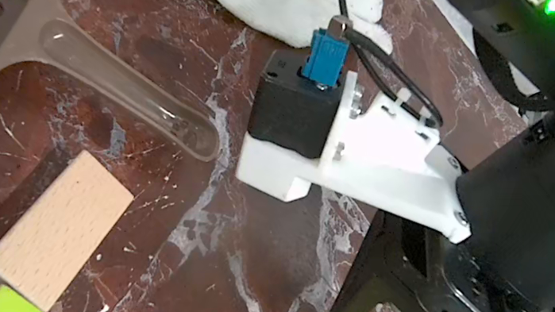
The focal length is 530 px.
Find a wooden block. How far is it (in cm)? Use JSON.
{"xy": [49, 244], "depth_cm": 20.8}
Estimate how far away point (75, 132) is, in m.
0.244
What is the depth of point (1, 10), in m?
0.240
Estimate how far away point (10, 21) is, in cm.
23.5
